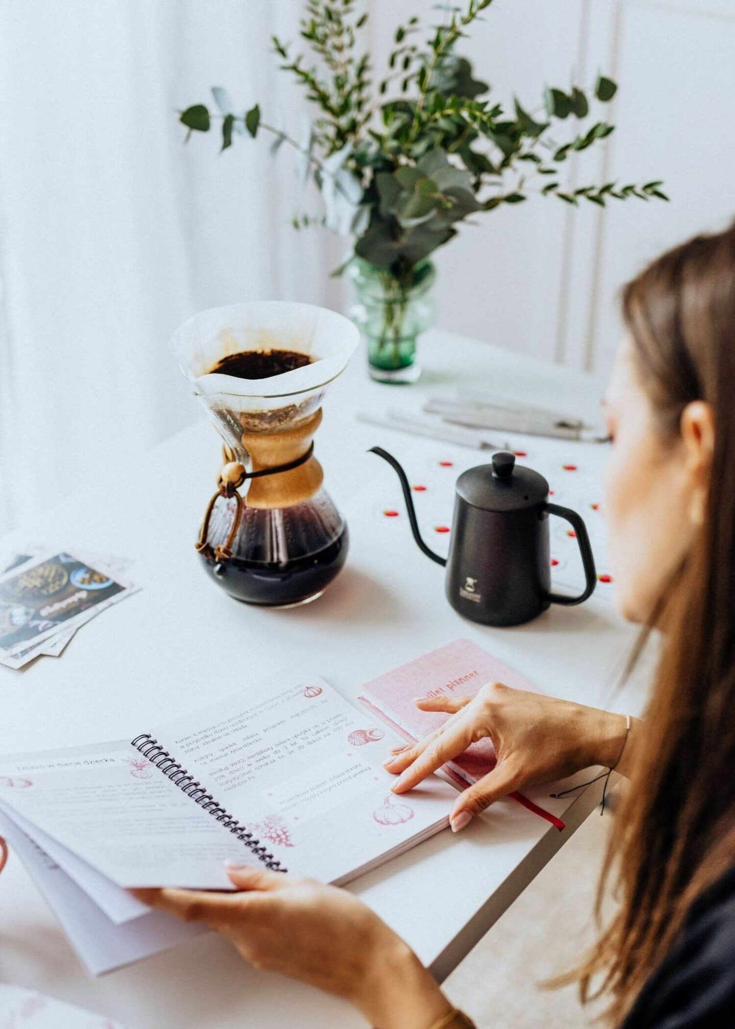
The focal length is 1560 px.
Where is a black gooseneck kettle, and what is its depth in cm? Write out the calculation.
Pixel: (500, 543)
Edge pixels: (379, 446), (543, 609)
Apparent size = sqrt((543 - 379)^2 + (609 - 446)^2) = 231 px
Real size: about 16.2 cm
Distance = focal length * real size / apparent size = 1560 * 16.2 / 231 = 109.4 cm
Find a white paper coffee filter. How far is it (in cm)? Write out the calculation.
Pixel: (264, 336)
Edge pixels: (173, 350), (358, 340)
Apparent size = sqrt((358 - 173)^2 + (350 - 340)^2) = 185 px
Real size: about 13.5 cm
Distance = focal length * real size / apparent size = 1560 * 13.5 / 185 = 113.8 cm
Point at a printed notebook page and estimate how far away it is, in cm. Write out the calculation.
Pixel: (306, 777)
Edge pixels: (189, 715), (423, 837)
Apparent size = sqrt((423 - 189)^2 + (837 - 715)^2) = 264 px
Real size: about 16.7 cm
Distance = focal length * real size / apparent size = 1560 * 16.7 / 264 = 98.7 cm
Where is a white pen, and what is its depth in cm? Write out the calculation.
Pixel: (509, 420)
Edge pixels: (424, 406), (599, 434)
Apparent size = sqrt((599 - 424)^2 + (434 - 406)^2) = 177 px
Real size: about 15.4 cm
Distance = focal length * real size / apparent size = 1560 * 15.4 / 177 = 135.7 cm
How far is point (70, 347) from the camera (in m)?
1.552
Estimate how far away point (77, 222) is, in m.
1.506
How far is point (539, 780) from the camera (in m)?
0.988
